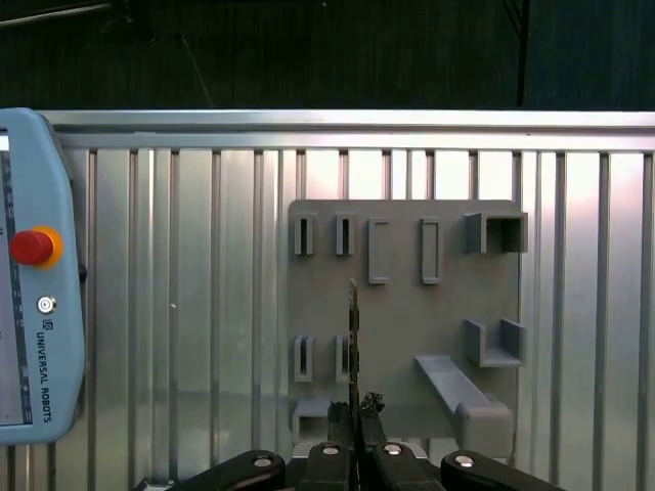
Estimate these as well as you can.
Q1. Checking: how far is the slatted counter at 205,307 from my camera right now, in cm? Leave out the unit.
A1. 37.9

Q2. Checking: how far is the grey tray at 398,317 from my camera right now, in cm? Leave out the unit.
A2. 36.6

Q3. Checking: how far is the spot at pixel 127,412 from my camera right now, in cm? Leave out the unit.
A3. 38.4

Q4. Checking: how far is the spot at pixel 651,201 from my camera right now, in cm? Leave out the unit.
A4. 36.7

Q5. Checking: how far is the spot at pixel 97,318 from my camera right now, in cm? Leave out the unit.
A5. 38.1

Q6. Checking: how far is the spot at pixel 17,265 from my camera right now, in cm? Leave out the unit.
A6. 34.9

